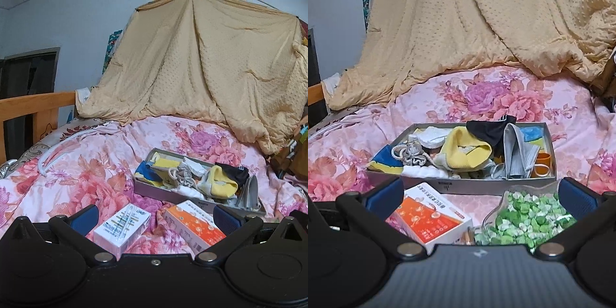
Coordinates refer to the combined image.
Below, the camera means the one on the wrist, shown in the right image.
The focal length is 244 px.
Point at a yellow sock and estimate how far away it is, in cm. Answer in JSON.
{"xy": [467, 152], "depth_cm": 40.8}
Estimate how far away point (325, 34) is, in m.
1.32
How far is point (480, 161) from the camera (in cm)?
38.9
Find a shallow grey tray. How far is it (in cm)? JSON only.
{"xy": [465, 185], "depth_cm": 39.7}
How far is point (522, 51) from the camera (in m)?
0.75
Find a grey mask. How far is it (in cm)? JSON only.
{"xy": [519, 155], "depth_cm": 39.4}
